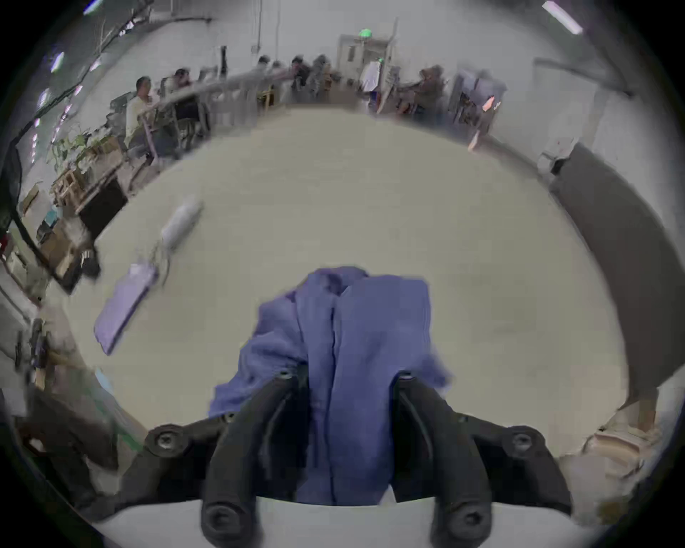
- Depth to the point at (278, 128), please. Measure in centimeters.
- 65.1 cm
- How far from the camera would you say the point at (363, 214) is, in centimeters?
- 35.6 cm
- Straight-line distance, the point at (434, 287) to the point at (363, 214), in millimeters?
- 176 mm
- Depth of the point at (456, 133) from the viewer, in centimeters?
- 362.6 cm
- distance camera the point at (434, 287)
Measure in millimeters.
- 283 mm
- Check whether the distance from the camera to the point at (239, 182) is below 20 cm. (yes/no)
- no
